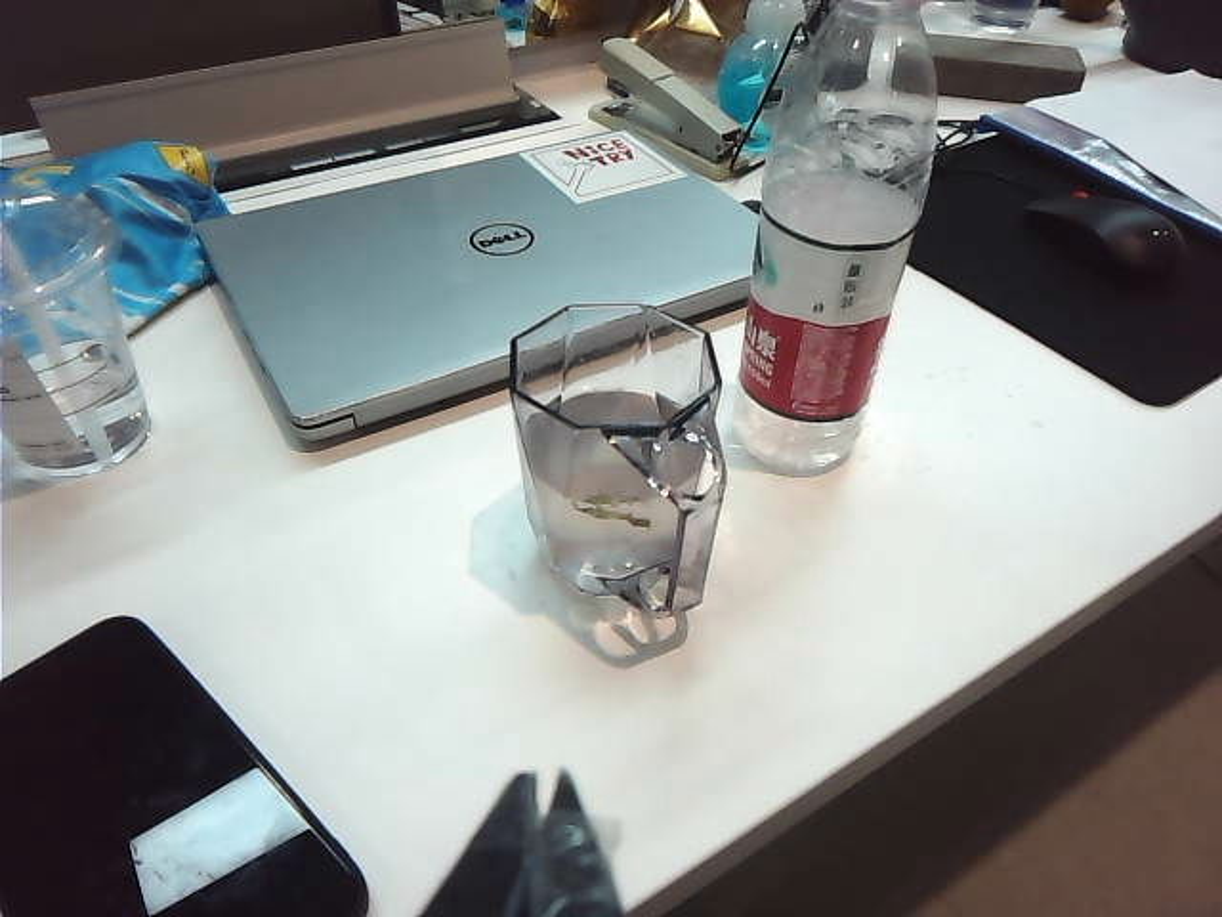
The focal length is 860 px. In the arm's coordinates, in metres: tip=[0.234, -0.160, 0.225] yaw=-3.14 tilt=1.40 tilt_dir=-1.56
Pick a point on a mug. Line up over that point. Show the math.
Mug: at (615, 461)
Going straight down, the gripper lands: below the image
Error right in the image ≈ 0.001 m
Error up in the image ≈ 0.181 m
Image right, in the arm's axes = (cos(yaw), sin(yaw)) = (cos(-3.14), sin(-3.14)) = (-1.000, -0.002)
Image up, in the arm's axes = (-sin(yaw), cos(yaw)) = (0.002, -1.000)
Move = error right * image right + error up * image up = 0.001 * (-1.000, -0.002) + 0.181 * (0.002, -1.000) = (-0.001, -0.181) m
Target = tip + move = (0.234, -0.160) + (-0.001, -0.181) = (0.233, -0.341) m
Length of the move = sqrt((-0.001)^2 + (-0.181)^2) = 0.181 m
Lined up before the move (within 0.02 m)? 0.181 >= 0.02, so no
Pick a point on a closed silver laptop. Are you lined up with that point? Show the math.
Closed silver laptop: at (442, 287)
Going straight down, the gripper lands: below the image
Error right in the image ≈ -0.105 m
Error up in the image ≈ 0.401 m
Image right, in the arm's axes = (cos(yaw), sin(yaw)) = (cos(-3.14), sin(-3.14)) = (-1.000, -0.002)
Image up, in the arm's axes = (-sin(yaw), cos(yaw)) = (0.002, -1.000)
Move = error right * image right + error up * image up = -0.105 * (-1.000, -0.002) + 0.401 * (0.002, -1.000) = (0.106, -0.401) m
Target = tip + move = (0.234, -0.160) + (0.106, -0.401) = (0.340, -0.561) m
Length of the move = sqrt(0.106^2 + (-0.401)^2) = 0.415 m
Lined up (within 0.02 m)? 0.415 >= 0.02, so no
